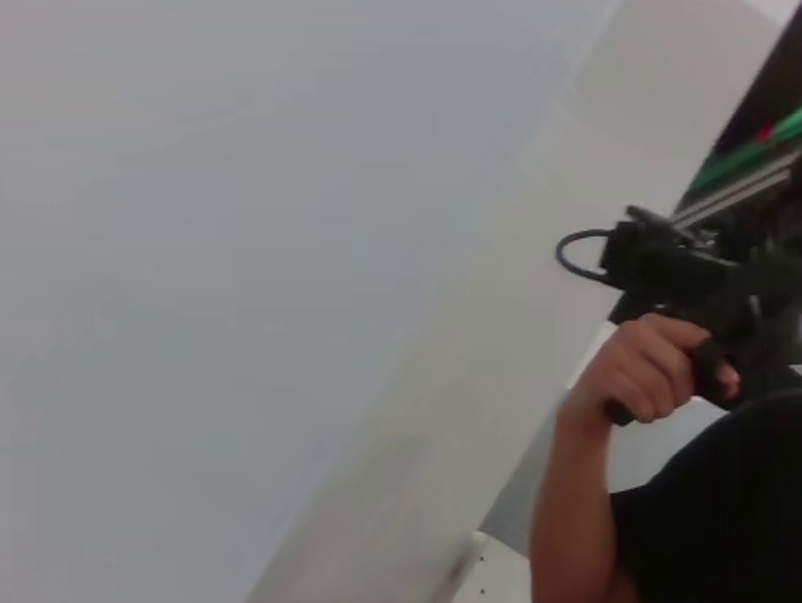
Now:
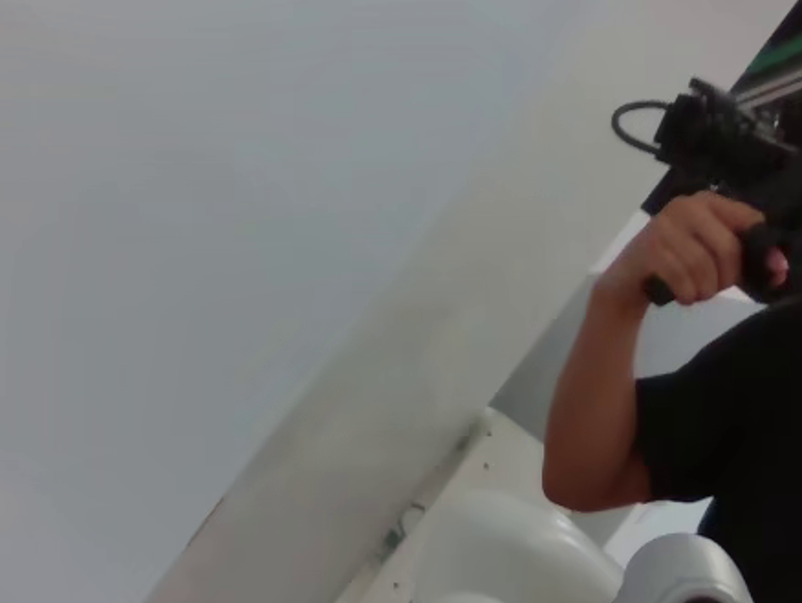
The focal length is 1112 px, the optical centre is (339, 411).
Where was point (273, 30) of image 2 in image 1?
[225, 208]
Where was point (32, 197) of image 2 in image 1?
[8, 380]
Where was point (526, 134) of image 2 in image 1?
[485, 267]
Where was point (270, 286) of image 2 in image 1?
[241, 443]
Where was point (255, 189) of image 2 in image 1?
[220, 354]
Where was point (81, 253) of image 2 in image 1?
[58, 429]
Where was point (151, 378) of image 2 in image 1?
[133, 542]
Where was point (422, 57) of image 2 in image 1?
[365, 220]
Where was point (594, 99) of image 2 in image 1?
[545, 230]
